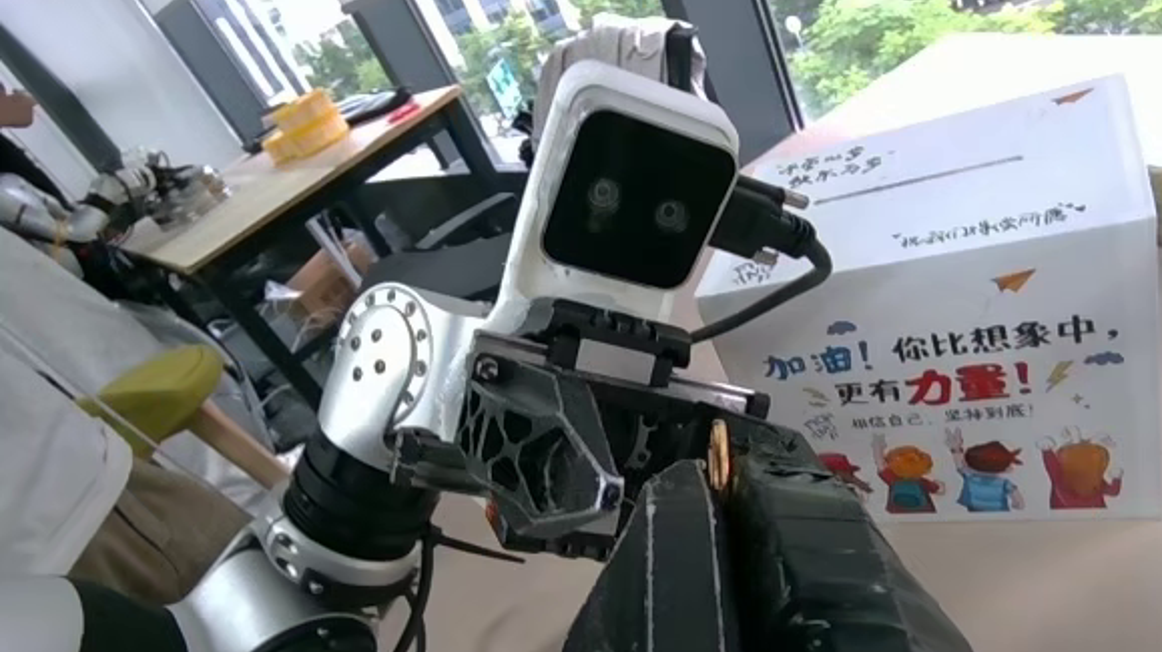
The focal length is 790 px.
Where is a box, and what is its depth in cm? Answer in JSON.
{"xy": [970, 370], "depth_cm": 29.7}
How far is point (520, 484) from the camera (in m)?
0.161
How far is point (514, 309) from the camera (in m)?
0.203
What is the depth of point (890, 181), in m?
0.323
